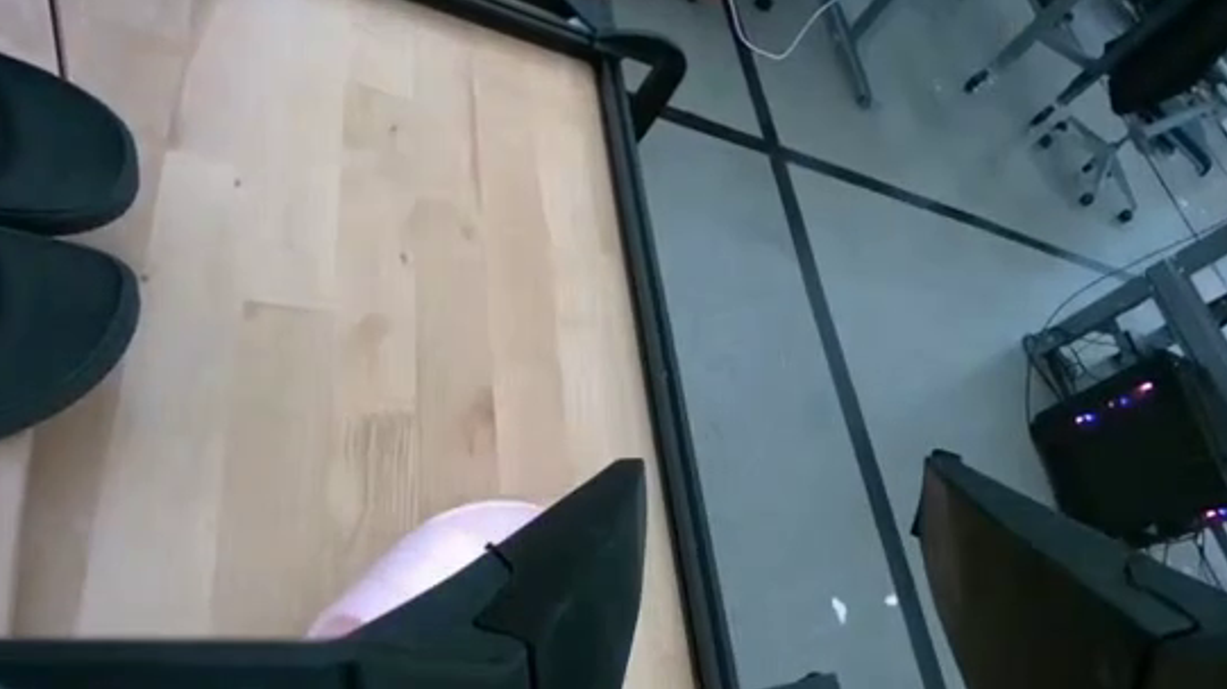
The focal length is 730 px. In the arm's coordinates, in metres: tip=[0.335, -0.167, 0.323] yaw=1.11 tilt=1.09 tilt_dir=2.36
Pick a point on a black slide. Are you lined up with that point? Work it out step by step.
Black slide: at (57, 291)
Spot straight below the gripper: below the picture
Error right in the picture ~ -0.177 m
Error up in the picture ~ 0.158 m
Picture right, in the arm's axes = (cos(yaw), sin(yaw)) = (cos(1.11), sin(1.11)) = (0.445, 0.896)
Picture up, in the arm's axes = (-sin(yaw), cos(yaw)) = (-0.896, 0.445)
Move = error right * picture right + error up * picture up = -0.177 * (0.445, 0.896) + 0.158 * (-0.896, 0.445) = (-0.220, -0.088) m
New position = tip + move = (0.335, -0.167) + (-0.220, -0.088) = (0.115, -0.255) m
Distance to move = sqrt((-0.220)**2 + (-0.088)**2) = 0.237 m
Lined up (within 0.02 m)? 0.237 >= 0.02, so no
